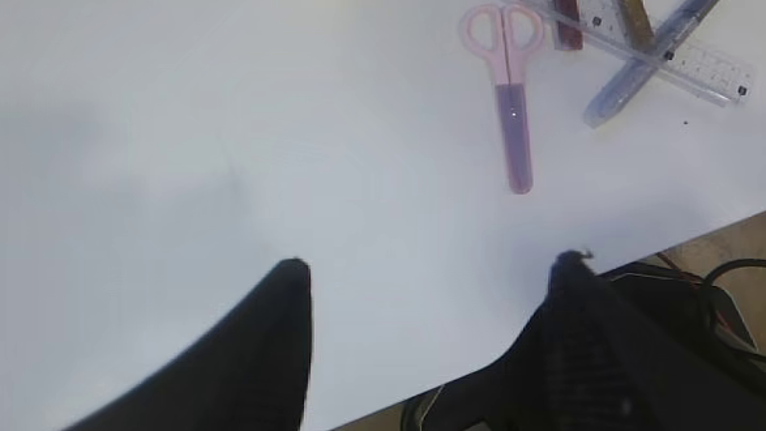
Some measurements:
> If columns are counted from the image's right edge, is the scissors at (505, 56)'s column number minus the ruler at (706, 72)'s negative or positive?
Positive.
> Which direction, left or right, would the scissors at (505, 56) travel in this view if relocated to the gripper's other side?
Left.
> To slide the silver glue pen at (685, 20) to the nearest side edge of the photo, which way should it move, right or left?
Right.
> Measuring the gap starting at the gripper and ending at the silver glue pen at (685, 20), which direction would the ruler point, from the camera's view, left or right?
Right.
